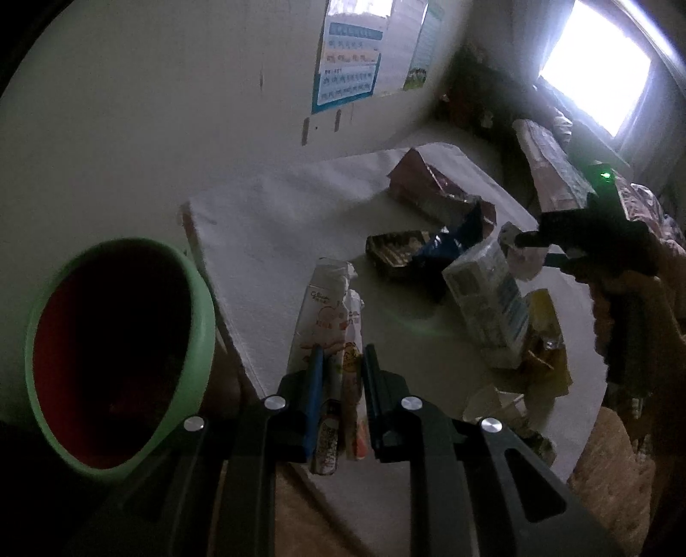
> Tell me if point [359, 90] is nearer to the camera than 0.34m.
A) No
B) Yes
A
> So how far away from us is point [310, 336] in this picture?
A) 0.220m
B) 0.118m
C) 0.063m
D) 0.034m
B
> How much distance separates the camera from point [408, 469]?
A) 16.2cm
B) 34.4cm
A
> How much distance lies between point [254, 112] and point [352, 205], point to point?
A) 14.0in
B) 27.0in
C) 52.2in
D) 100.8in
A
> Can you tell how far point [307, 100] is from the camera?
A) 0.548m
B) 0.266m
A
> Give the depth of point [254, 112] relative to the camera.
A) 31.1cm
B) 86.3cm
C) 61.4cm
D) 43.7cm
D
